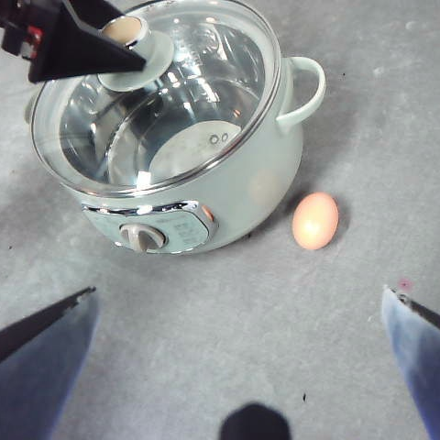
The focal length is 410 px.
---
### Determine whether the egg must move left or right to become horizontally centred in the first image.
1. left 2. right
1. left

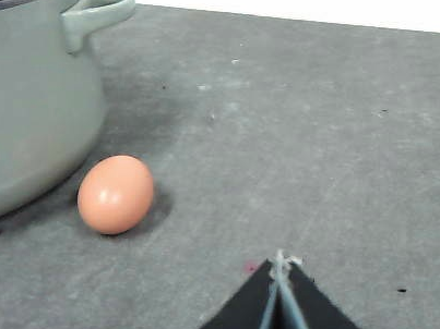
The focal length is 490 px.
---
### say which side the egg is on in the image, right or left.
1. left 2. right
1. left

